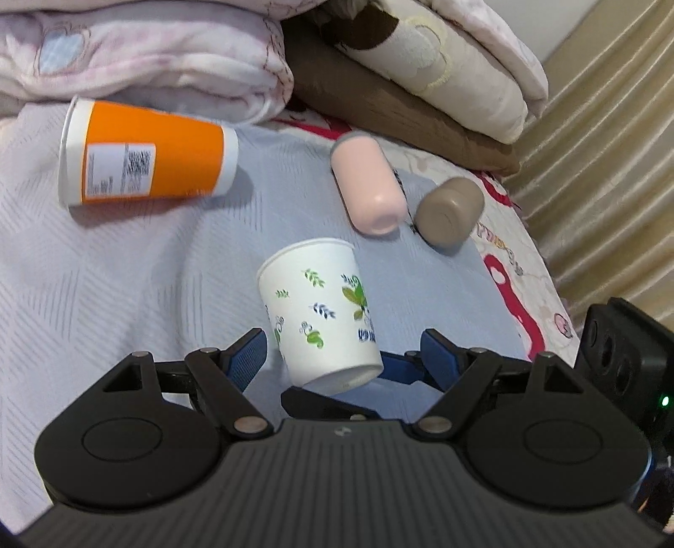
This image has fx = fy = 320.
Q1. Does the white paper cup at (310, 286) fall short of being as close to the camera as the pink bottle at (373, 197)?
A. no
B. yes
A1. A. no

Q2. Suppose a depth-based mist overlay is applied to the picture. Which of the pink bottle at (373, 197) or the white paper cup would be hidden less by the mist?
A. the white paper cup
B. the pink bottle
A2. A. the white paper cup

Q3. If paint floods the photo upward from the bottom, does the pink bottle at (373, 197) stay clear of it longer than the white paper cup?
A. no
B. yes
A3. B. yes

